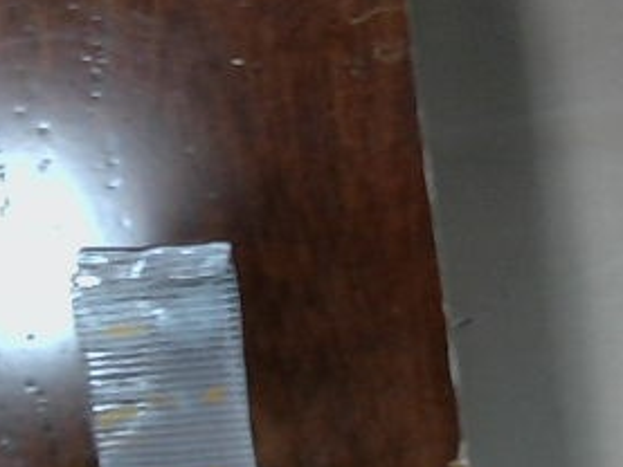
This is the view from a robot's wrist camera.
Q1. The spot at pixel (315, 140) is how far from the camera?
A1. 203 millimetres.

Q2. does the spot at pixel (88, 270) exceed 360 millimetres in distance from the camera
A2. No.

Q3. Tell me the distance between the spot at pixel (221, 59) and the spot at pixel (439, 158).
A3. 213 millimetres.

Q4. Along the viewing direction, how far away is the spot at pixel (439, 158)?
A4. 402 millimetres.

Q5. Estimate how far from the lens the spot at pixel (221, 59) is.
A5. 199 millimetres.

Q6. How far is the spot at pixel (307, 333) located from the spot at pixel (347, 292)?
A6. 12 millimetres.

